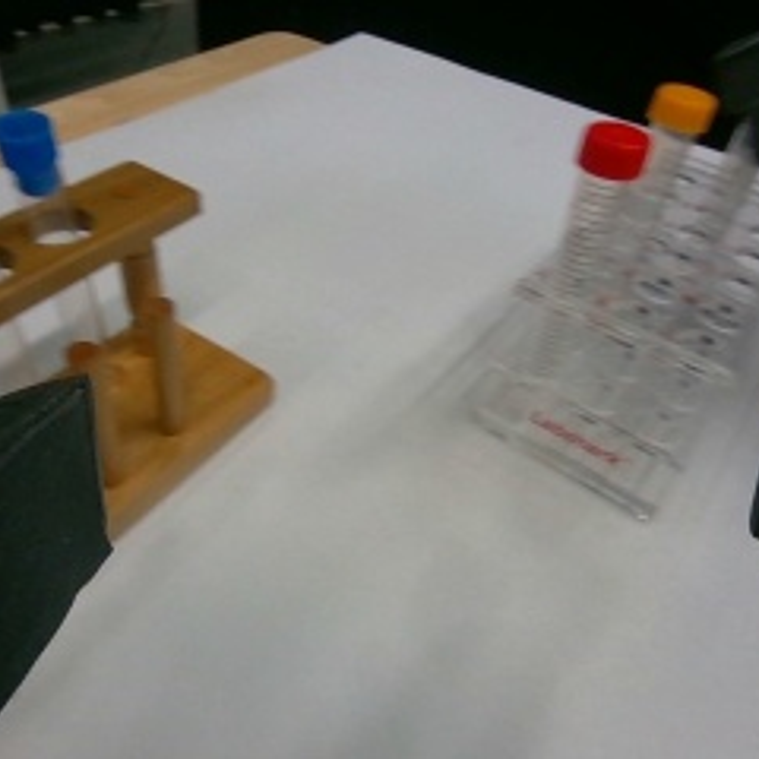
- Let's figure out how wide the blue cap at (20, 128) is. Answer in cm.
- Around 1.4 cm
